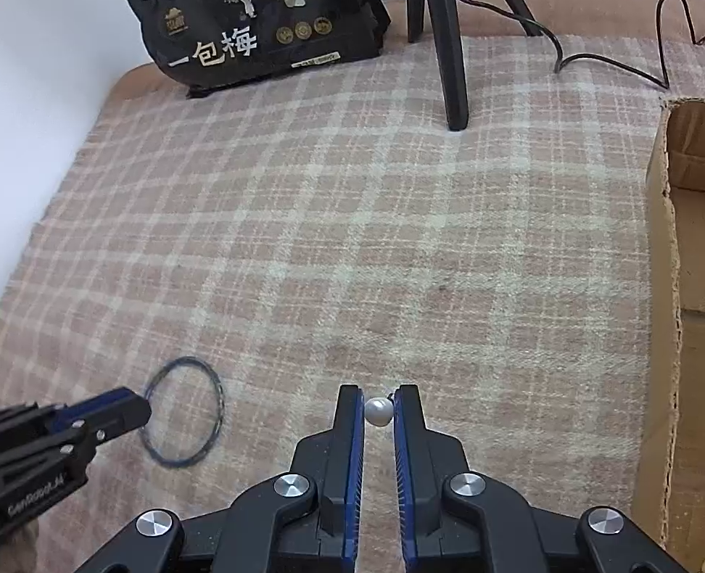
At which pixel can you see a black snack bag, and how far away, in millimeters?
(257, 5), 335 millimeters

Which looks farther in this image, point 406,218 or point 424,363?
point 406,218

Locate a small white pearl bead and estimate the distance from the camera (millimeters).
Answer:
[379, 410], 125 millimeters

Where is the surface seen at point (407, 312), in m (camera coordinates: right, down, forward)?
(0.028, 0.014, 0.232)

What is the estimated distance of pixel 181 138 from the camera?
15.78 inches

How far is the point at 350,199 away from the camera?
28.5 centimetres

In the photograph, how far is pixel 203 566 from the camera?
0.064m

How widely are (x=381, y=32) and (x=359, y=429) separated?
37.5 cm

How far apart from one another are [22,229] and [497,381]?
545mm

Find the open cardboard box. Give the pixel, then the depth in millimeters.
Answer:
[666,266], 139 millimeters

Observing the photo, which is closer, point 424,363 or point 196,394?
point 424,363

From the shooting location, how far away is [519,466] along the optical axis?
17.4 centimetres

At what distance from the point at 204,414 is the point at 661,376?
0.767 ft

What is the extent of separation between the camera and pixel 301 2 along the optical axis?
32.4cm

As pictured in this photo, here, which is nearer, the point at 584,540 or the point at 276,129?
the point at 584,540

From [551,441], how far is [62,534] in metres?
0.329

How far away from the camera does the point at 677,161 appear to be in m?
0.186

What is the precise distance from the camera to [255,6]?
33.6 centimetres

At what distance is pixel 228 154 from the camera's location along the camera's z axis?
0.358m

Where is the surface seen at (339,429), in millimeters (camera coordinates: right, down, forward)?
(-3, 32, 97)
